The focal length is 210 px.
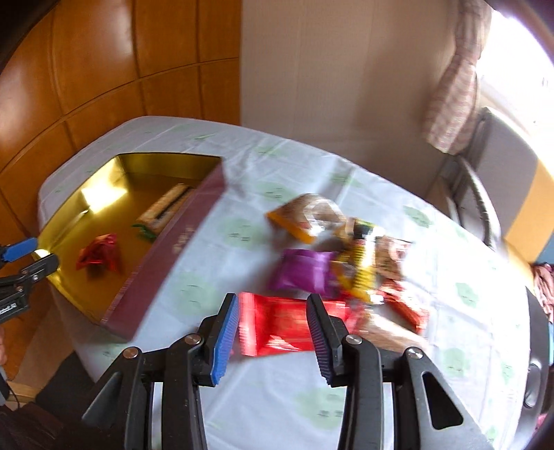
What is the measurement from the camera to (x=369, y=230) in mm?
238

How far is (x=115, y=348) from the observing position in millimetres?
161

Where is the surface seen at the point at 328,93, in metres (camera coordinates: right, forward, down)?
(0.325, 0.989, -0.862)

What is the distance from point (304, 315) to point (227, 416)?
12.1 centimetres

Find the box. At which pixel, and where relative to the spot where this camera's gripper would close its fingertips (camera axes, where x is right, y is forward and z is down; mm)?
[166, 255], offset (-114, 78, -22)

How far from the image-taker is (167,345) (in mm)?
175

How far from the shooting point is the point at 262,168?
14.22 inches

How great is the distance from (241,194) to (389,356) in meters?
0.289

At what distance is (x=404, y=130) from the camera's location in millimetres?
893

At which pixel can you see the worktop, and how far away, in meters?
(316,403), 0.150 meters

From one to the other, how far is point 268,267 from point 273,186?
148 millimetres

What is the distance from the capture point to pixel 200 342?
7.2 cm

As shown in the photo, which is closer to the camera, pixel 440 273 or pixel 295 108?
pixel 440 273

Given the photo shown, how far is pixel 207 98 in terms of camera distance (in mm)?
1026

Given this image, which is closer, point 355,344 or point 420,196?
point 355,344

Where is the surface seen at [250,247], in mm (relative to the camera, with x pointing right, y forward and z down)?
(-26, 256, 7)

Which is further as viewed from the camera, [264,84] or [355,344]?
[264,84]

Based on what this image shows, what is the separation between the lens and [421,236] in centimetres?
28.7

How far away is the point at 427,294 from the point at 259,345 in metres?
0.229
